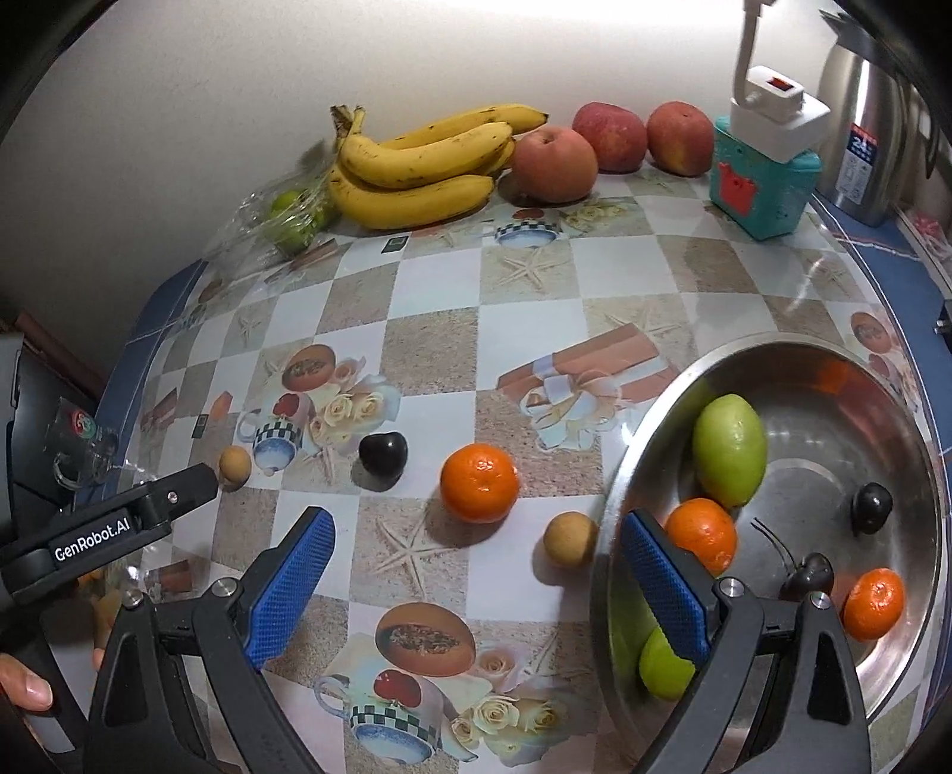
1. Horizontal direction for moving the green fruit at (664,667) to the tangerine? (left/right)
left
2. Imagine someone sliding the dark plum over to the green fruit at (664,667). Right or left, in the image?
right
3. Is the tangerine narrower than a width of 7.1 centimetres? Write 1 for yes and 0 for no.
1
4. Picture-wise, is the tangerine up or down from the green fruit at (664,667)?
up
5. would the green fruit at (664,667) travel farther from the camera or closer to it on its way to the dark plum?
farther
6. The green fruit at (664,667) is the goal: which vertical direction on screen gets the dark plum there?
down
